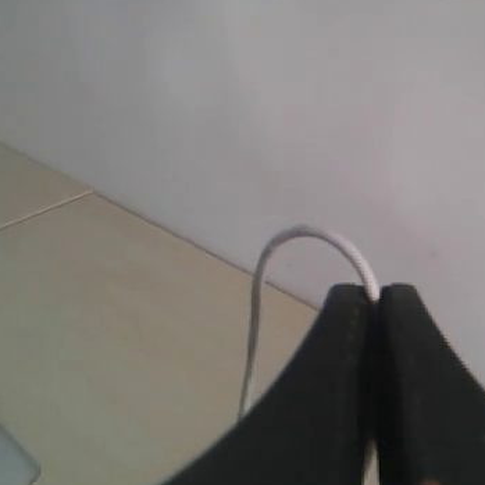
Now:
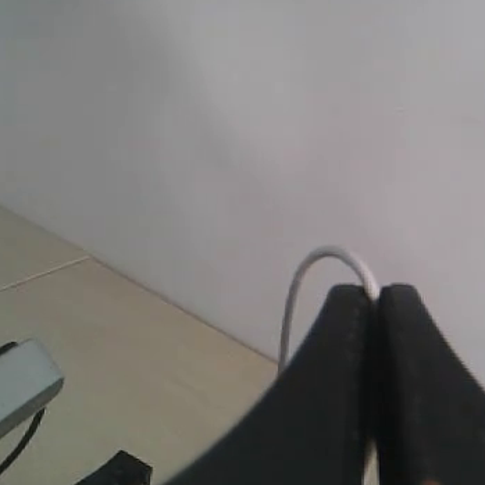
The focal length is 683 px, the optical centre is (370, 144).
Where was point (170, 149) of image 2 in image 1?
[168, 64]
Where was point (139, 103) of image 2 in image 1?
[129, 12]
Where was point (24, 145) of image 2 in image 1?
[10, 70]
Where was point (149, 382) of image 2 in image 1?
[162, 326]
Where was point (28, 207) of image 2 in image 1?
[22, 140]
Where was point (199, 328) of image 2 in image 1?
[215, 264]
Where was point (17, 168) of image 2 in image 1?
[6, 97]
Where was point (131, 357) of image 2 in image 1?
[141, 299]
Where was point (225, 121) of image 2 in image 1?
[229, 26]
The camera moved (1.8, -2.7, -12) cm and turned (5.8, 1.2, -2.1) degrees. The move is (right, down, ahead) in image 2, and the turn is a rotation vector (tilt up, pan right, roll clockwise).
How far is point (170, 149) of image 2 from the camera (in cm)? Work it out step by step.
Same point in image 1: (168, 64)
Lens distortion: small
Corrected for the turn = (168, 64) rotated by (-5.8, -1.2, 2.1) degrees = (156, 126)
Disparity in y = 126 − 149 = -23 px
Pixels from centre = 126 − 144 = -18 px
Depth = (focal length × move down − pixels from centre × move ahead) ÷ disparity = (683 × (-2.7) − (-18) × (-12)) ÷ (-23) = (-1844.1 − 216) ÷ (-23) = -2060.1 ÷ (-23) = 89.6 cm
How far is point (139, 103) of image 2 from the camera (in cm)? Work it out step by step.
Same point in image 1: (129, 12)
Lens distortion: small
Corrected for the turn = (129, 12) rotated by (-5.8, -1.2, 2.1) degrees = (120, 73)
Disparity in y = 73 − 103 = -30 px
Pixels from centre = 73 − 144 = -71 px
Depth = (focal length × move down − pixels from centre × move ahead) ÷ disparity = (683 × (-2.7) − (-71) × (-12)) ÷ (-30) = (-1844.1 − 852) ÷ (-30) = -2696.1 ÷ (-30) = 89.9 cm
